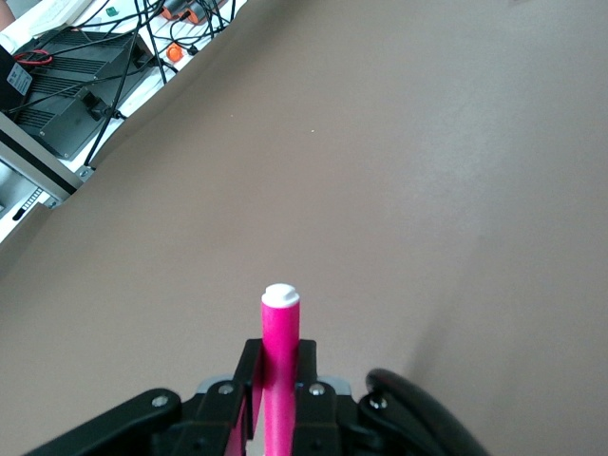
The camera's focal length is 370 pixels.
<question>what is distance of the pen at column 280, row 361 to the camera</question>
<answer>14 centimeters</answer>
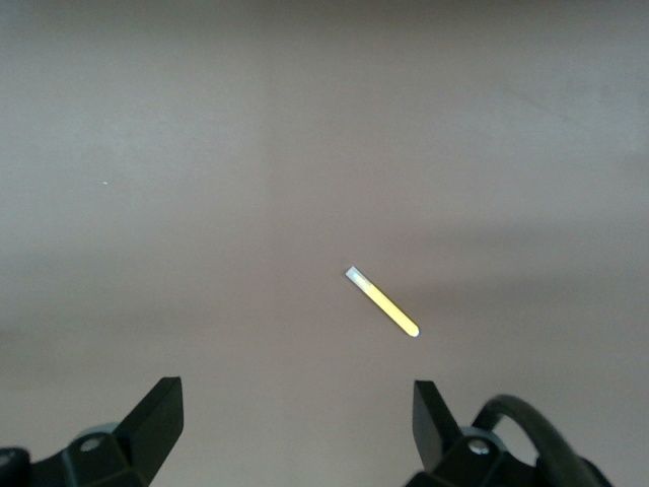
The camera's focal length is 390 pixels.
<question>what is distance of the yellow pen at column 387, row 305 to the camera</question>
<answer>54 centimeters</answer>
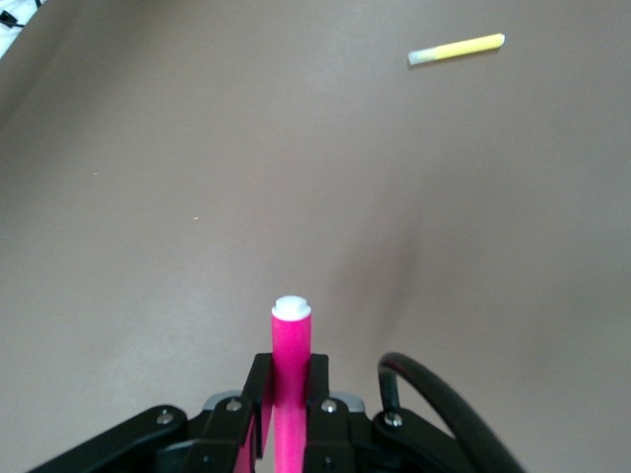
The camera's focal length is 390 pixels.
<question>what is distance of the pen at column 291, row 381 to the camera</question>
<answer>14 centimeters</answer>
